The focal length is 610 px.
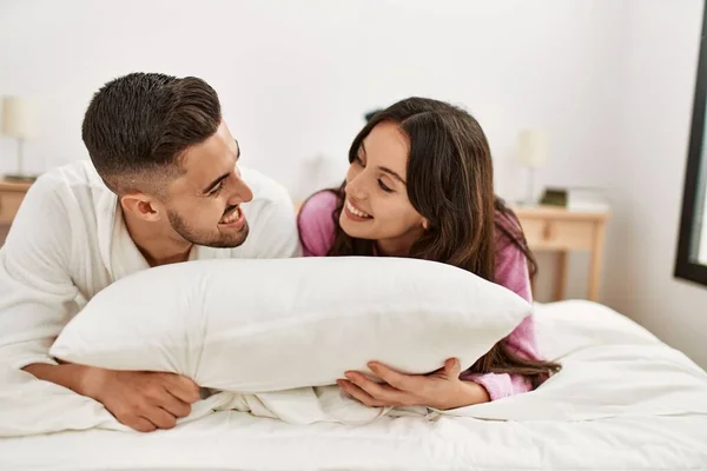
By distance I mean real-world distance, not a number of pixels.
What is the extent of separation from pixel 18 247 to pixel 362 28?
1.92 metres

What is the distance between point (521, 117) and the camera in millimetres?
2779

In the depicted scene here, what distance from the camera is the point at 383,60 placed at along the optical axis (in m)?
2.63

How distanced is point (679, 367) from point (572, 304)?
0.56 meters

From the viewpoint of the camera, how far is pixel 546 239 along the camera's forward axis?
245 centimetres

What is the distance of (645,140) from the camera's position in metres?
2.50

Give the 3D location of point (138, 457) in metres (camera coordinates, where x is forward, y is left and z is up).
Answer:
(0.80, 0.28, -0.29)

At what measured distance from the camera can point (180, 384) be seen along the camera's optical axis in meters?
0.90

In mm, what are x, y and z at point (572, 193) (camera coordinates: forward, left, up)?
(2816, -1009, 193)

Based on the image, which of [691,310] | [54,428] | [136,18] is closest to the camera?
[54,428]

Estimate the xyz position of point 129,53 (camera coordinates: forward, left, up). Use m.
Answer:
(2.34, 0.86, 0.70)

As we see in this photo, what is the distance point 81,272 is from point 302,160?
62.5 inches

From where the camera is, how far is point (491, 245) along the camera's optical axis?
121cm

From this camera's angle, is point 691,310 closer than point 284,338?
No

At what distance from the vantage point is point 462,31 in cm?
268

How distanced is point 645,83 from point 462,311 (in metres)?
2.08

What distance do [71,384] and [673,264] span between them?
79.3 inches

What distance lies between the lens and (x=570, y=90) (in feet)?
9.14

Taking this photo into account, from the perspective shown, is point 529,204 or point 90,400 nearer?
point 90,400

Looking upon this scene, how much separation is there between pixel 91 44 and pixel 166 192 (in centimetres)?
170

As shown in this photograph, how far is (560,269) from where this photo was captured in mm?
2889

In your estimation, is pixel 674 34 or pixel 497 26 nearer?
pixel 674 34

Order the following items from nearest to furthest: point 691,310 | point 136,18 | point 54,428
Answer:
point 54,428 < point 691,310 < point 136,18
